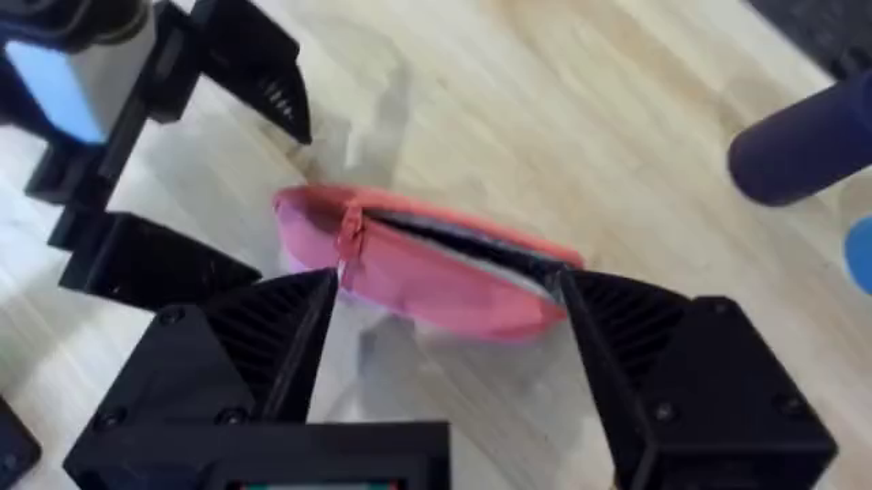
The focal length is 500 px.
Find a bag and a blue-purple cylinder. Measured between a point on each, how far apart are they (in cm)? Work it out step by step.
Bag: pixel (424, 274), depth ≈ 33.5 cm
Blue-purple cylinder: pixel (804, 136), depth ≈ 35.6 cm
Offset in the image plane ≈ 28.8 cm
Depth offset = 35.6 - 33.5 = 2.1 cm
Distance = √(offset in the image plane² + depth offset²) = √(28.8² + 2.1²) = 28.9 cm
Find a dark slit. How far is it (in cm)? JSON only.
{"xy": [463, 241], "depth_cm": 32.9}
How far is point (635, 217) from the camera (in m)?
0.426
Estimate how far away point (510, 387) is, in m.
0.399
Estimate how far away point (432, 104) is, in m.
0.440
